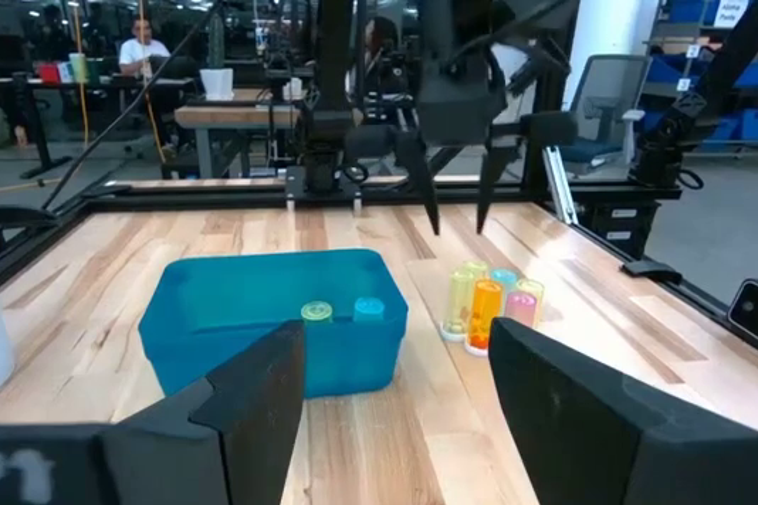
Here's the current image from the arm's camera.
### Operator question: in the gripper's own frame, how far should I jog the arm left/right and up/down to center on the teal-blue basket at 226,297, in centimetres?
13.4 centimetres left, then 12.0 centimetres down

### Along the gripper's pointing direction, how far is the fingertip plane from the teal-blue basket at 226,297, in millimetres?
approx. 285 millimetres

